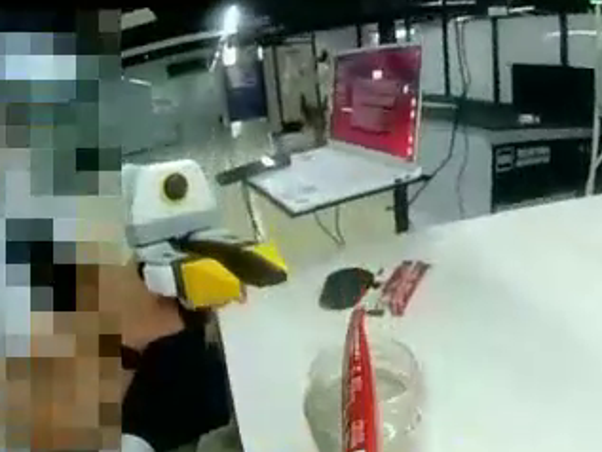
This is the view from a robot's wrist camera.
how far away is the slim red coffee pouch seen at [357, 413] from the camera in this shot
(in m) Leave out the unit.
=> 0.124
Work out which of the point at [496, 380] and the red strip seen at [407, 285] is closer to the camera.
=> point at [496, 380]
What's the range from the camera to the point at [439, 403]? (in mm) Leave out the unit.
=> 365
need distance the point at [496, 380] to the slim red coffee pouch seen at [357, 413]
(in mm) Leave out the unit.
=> 335
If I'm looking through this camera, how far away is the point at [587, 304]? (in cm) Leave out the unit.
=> 46.8
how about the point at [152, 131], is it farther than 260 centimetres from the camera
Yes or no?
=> Yes.
